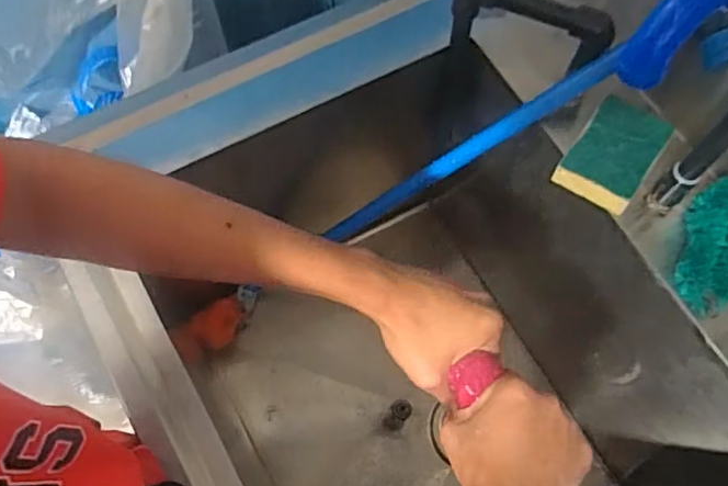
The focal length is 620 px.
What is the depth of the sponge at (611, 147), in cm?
58.5
